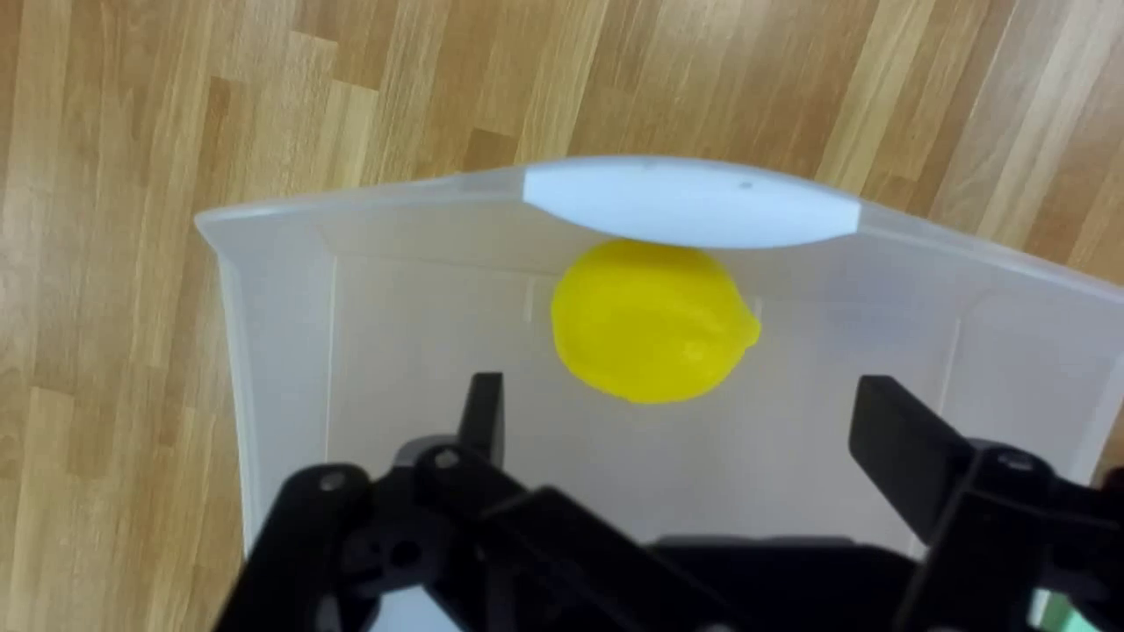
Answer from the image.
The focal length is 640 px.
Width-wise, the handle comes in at 20 millimetres.
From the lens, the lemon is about 200 millimetres away.
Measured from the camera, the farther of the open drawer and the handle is the open drawer.
